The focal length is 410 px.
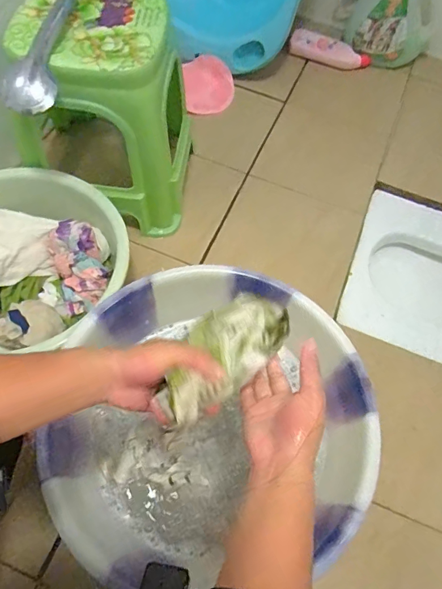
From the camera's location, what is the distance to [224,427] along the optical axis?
67.2 centimetres

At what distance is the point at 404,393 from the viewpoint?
0.776 metres

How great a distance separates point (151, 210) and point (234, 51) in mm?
541

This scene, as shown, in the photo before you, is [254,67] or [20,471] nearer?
[20,471]

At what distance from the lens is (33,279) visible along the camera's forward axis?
2.526ft

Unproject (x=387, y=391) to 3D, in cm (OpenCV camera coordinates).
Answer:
(31.5, 18.4, 78.1)

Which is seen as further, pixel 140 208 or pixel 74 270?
pixel 140 208

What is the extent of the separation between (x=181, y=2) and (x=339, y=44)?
0.462 meters

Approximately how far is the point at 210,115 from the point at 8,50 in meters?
0.549

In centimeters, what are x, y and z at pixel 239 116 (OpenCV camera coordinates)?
(4.8, -45.8, 106.6)

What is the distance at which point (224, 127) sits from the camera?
1048mm

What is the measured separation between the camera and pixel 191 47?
107.1 cm

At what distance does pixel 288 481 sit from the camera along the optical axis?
11.48 inches

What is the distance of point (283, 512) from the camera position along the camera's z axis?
0.906 ft

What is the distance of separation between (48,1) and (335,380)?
75.8 centimetres

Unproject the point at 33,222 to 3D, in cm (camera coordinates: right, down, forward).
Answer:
(-35.5, -13.7, 78.1)

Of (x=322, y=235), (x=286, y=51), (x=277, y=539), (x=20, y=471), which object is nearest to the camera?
(x=277, y=539)

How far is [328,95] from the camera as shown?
1112mm

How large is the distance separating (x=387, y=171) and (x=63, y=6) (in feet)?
2.546

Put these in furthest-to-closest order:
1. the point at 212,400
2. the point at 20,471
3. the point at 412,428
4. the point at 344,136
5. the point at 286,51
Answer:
the point at 286,51 → the point at 344,136 → the point at 412,428 → the point at 20,471 → the point at 212,400

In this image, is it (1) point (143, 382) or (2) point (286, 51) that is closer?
(1) point (143, 382)

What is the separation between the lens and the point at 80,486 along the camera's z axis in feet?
2.043

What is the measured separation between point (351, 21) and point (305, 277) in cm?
81.9
